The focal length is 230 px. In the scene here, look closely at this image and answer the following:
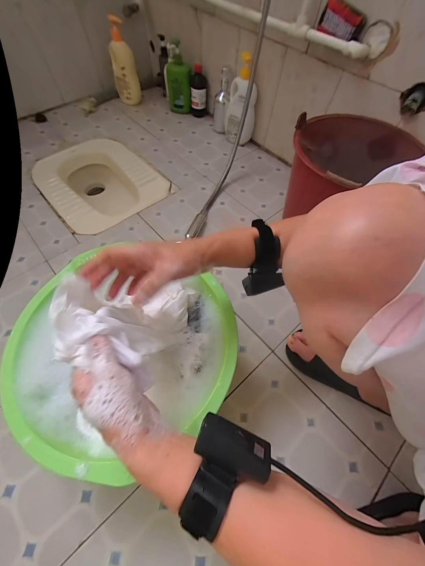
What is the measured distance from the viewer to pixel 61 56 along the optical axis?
3.014 ft

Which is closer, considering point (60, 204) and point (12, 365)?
point (12, 365)

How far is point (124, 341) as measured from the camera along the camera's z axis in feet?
0.955

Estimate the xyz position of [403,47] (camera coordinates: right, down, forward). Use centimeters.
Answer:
(45.0, -55.4, 53.9)

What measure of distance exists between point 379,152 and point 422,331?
730 mm

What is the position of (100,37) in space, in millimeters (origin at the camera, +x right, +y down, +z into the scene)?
(-493, -1082, 1007)

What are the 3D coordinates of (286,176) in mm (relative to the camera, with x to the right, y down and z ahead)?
(276, -401, 861)

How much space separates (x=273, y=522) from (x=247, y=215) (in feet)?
2.347

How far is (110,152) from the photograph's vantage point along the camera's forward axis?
91.9 centimetres

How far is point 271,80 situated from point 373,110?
376 millimetres

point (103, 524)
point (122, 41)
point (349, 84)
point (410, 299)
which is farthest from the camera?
point (122, 41)

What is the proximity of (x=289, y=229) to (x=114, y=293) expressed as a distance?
26.8cm

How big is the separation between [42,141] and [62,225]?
0.488 m

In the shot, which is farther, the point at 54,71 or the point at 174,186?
the point at 54,71

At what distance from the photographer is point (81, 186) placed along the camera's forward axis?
1.001m

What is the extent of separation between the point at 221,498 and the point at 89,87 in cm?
149.0

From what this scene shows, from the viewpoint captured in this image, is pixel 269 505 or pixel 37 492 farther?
pixel 37 492

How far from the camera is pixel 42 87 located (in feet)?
3.192

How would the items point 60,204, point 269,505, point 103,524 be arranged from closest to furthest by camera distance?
point 269,505 < point 103,524 < point 60,204

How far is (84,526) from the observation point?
0.393 meters

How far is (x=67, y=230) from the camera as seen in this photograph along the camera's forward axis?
711mm

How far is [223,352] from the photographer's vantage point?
1.267 ft

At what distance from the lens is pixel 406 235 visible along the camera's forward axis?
0.156 meters
